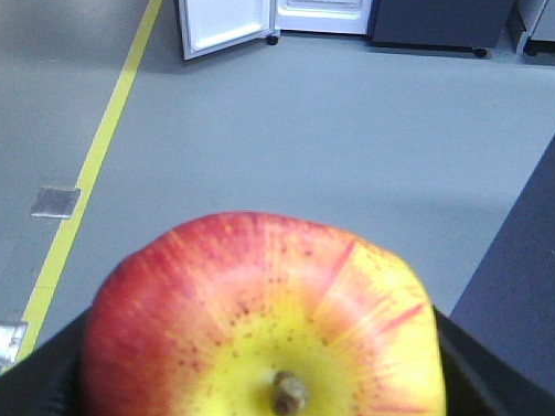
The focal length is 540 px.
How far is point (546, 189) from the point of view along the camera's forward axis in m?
0.77

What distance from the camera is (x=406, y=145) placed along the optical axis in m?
1.81

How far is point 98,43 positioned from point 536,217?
1.82 m

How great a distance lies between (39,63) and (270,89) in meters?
0.88

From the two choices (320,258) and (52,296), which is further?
(52,296)

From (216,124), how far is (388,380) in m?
1.79

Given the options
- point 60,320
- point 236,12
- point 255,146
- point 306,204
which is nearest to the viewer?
point 60,320

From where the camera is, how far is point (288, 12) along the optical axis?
2.13 metres

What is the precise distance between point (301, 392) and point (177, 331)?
0.072ft

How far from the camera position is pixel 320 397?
8.7cm

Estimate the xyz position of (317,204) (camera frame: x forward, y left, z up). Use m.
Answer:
(1.627, -0.118, 0.010)

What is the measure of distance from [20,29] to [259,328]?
2438 mm

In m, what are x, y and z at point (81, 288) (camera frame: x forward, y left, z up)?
(1.417, 0.511, -0.210)

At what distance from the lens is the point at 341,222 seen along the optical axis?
1.59 meters

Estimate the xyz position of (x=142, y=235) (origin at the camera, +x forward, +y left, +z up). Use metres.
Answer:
(1.529, 0.379, -0.078)

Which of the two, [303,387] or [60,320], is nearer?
[303,387]

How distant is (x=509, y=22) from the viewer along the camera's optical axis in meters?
2.24

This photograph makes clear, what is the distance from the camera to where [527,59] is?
2142 mm

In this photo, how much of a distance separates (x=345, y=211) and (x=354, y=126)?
379 mm

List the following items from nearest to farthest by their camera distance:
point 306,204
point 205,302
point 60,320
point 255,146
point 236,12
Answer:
1. point 205,302
2. point 60,320
3. point 306,204
4. point 255,146
5. point 236,12

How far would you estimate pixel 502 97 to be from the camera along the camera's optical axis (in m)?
1.98

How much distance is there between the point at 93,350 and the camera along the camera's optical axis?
0.286ft

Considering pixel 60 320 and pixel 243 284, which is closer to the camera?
pixel 243 284
